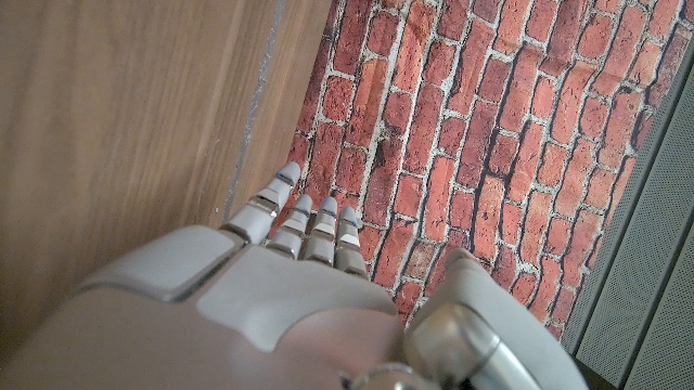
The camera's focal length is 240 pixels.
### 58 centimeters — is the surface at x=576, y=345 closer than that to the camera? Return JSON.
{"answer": false}

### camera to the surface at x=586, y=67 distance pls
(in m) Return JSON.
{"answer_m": 0.578}

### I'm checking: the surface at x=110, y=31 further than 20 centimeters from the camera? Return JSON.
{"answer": false}

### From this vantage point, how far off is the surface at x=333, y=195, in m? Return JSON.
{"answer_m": 0.544}

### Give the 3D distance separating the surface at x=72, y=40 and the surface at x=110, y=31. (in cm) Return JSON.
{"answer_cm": 1.7}

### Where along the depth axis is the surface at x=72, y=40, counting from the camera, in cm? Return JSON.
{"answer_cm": 9.4}

